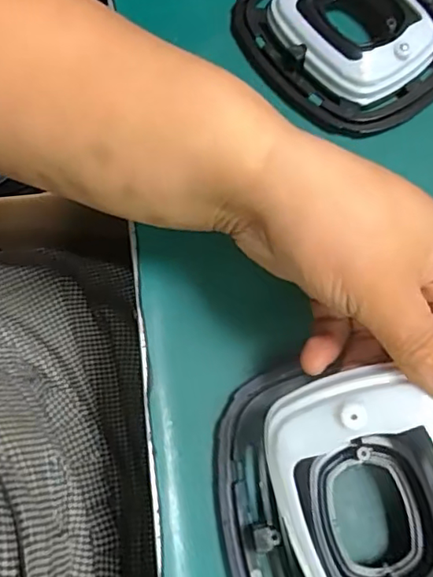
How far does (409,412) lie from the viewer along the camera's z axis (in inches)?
9.11

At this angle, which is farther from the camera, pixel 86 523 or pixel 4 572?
pixel 86 523

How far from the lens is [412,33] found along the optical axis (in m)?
0.34

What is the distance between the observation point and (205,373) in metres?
0.31

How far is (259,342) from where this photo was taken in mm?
317

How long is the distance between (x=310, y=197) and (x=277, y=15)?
0.20 m

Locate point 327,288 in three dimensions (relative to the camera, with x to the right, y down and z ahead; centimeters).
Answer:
(4.2, -0.1, 21.9)

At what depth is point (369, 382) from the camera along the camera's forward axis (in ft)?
0.79

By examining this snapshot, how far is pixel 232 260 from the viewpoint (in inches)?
13.30

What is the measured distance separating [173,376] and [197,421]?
2.7 centimetres

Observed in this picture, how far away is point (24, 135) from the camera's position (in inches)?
9.14

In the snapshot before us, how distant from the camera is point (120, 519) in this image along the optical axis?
467 millimetres

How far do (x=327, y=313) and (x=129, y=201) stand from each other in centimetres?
10.6

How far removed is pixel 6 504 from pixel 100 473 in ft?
0.47

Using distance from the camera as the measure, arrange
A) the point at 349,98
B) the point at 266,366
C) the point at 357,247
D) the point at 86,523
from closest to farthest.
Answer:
the point at 357,247
the point at 266,366
the point at 349,98
the point at 86,523

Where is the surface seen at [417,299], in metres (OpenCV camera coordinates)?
(0.076, 0.003, 0.218)

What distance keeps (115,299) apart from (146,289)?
218mm

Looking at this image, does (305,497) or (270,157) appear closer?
(270,157)

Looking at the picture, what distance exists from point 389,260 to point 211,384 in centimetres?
13.3

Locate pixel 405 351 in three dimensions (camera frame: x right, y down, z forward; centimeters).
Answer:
(7.3, 2.3, 22.5)

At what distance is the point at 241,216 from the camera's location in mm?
235

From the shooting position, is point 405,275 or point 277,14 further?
point 277,14

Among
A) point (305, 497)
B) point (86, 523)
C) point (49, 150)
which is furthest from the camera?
point (86, 523)
